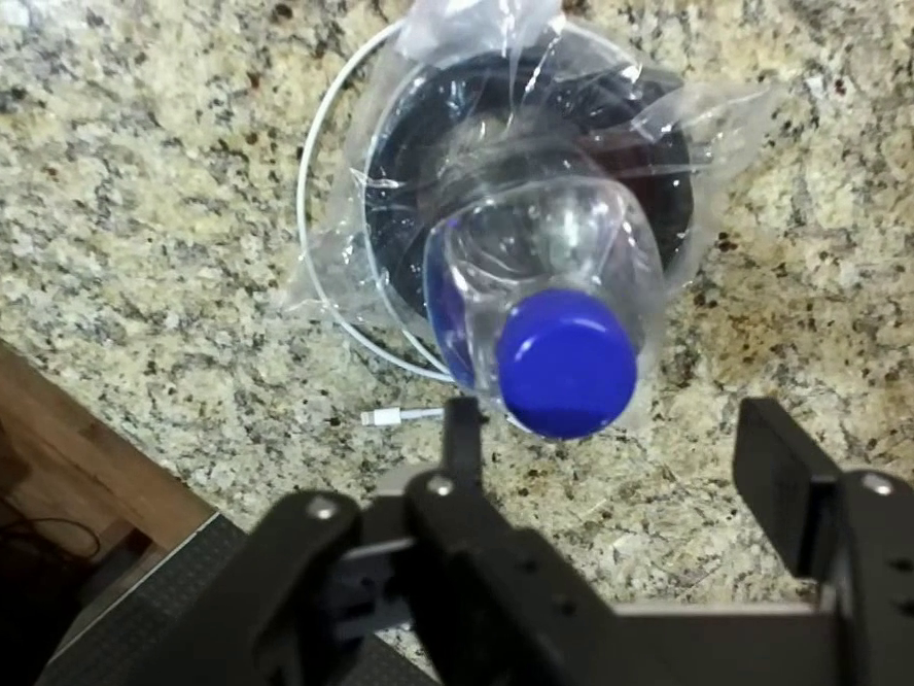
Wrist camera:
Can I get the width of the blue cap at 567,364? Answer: Looks like 2.8 cm.
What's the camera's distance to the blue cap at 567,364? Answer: Somewhere near 15.2 cm.
